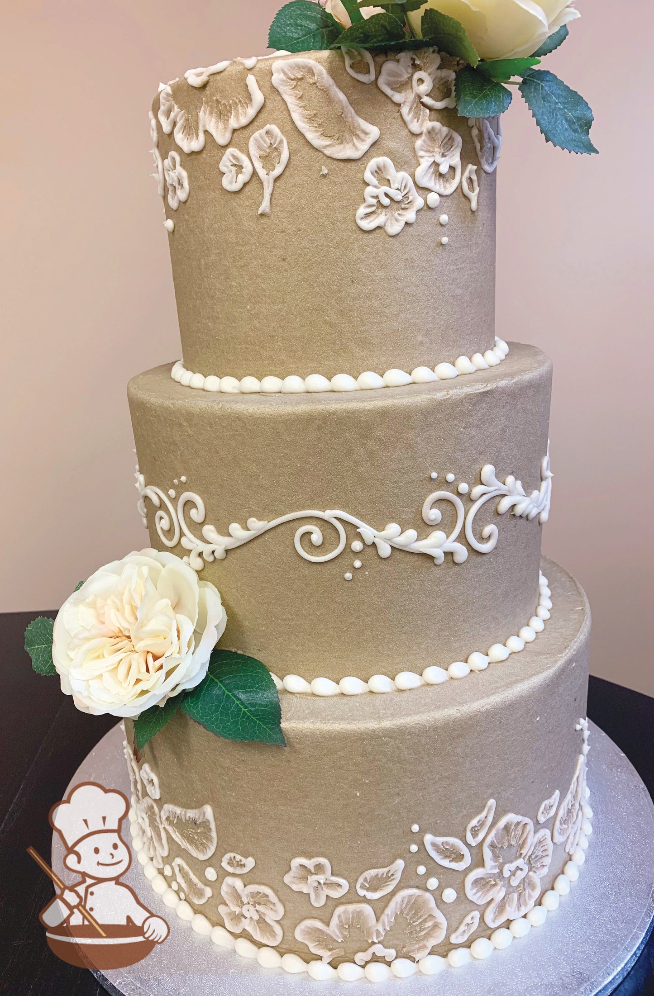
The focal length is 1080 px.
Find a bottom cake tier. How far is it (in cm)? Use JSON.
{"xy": [381, 816], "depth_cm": 54.8}
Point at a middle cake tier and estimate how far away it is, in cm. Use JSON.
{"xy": [356, 514], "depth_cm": 53.1}
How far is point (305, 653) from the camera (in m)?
0.56
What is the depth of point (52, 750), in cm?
77.9
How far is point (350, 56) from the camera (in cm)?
50.7
